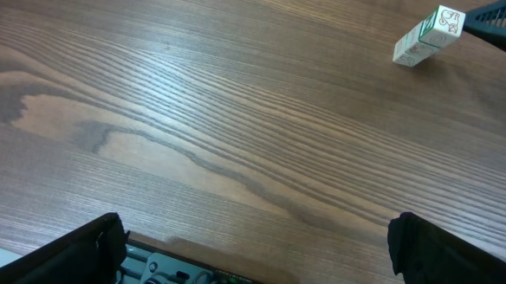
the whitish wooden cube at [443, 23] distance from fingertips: 32.0 centimetres
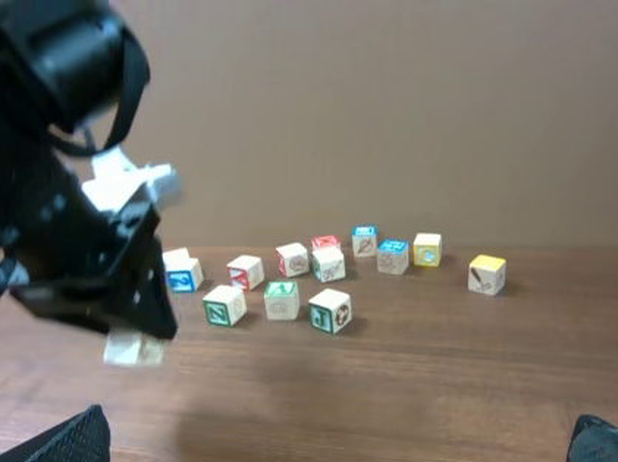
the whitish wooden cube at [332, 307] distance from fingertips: 36.0 centimetres
